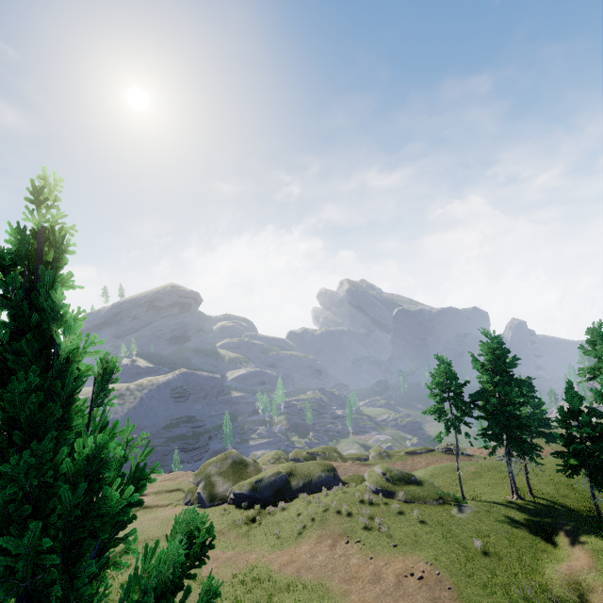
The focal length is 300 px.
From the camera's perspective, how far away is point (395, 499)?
84.6 feet

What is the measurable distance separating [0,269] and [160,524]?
137ft

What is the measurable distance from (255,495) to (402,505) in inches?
626

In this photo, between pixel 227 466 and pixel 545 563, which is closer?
pixel 545 563

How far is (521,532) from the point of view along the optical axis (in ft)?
67.0

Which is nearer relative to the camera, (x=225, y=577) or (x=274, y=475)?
(x=225, y=577)

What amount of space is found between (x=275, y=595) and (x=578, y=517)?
67.5 feet

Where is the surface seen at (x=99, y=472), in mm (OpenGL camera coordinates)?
(-1561, -1320, -2328)

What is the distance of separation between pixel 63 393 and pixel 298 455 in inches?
2484

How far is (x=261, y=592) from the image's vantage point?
63.4 ft

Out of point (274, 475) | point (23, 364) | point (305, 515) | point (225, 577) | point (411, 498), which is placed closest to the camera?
point (23, 364)

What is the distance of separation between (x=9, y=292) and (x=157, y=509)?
4823 centimetres

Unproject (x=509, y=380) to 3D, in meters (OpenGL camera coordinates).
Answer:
(17.23, -6.52, -25.00)

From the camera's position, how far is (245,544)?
2609 cm

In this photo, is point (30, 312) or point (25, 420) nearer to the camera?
point (25, 420)

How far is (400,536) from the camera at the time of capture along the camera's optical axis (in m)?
21.6

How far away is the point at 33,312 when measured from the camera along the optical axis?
2701mm

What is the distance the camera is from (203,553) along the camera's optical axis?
310 cm

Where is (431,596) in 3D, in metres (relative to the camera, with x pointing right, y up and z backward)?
(7.09, -16.06, -16.39)

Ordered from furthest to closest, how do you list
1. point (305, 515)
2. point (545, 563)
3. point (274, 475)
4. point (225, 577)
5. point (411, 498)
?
point (274, 475)
point (305, 515)
point (411, 498)
point (225, 577)
point (545, 563)

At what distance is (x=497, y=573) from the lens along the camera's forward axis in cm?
1723

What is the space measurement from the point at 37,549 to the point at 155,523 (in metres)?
42.1

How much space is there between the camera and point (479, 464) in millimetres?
34500
